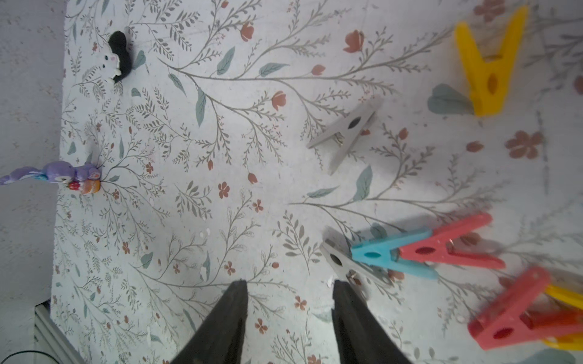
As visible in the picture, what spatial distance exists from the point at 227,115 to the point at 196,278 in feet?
0.596

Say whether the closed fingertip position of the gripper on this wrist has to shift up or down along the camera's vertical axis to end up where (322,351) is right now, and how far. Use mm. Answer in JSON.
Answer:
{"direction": "down", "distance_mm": 94}

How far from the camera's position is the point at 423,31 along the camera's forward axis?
0.142m

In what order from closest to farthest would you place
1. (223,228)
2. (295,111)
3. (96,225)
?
(295,111), (223,228), (96,225)

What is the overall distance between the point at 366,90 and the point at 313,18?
0.250 feet

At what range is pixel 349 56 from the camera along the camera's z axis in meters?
0.162

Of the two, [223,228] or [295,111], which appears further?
[223,228]

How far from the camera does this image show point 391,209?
0.155 metres

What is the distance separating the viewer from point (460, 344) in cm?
14.0

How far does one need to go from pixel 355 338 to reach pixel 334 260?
0.100 metres

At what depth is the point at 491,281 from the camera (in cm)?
13.2

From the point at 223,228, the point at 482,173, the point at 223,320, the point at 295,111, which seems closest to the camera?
the point at 223,320

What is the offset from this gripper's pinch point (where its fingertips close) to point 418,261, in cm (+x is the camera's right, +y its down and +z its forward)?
(9.4, 0.6, 5.2)

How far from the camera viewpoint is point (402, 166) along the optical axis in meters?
0.151

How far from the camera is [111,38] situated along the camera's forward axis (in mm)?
267

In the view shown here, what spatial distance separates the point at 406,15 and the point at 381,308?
205mm

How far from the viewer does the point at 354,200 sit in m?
0.165

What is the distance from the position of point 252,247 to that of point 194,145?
0.128 metres

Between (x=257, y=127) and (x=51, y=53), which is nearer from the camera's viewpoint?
(x=257, y=127)

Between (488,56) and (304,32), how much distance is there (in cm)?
13.1

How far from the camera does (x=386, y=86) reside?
15.3 cm

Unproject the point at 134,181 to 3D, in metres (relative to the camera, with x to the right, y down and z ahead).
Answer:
(-0.219, 0.004, 0.289)

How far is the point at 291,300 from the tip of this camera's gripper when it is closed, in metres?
0.113

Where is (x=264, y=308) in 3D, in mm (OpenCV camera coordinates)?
(-24, 122, 206)

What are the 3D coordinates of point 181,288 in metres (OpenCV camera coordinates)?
(-0.135, 0.130, 0.257)

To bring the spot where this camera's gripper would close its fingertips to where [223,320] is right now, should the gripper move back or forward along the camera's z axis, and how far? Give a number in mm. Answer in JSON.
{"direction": "back", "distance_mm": 25}

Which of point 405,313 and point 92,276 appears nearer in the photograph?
point 405,313
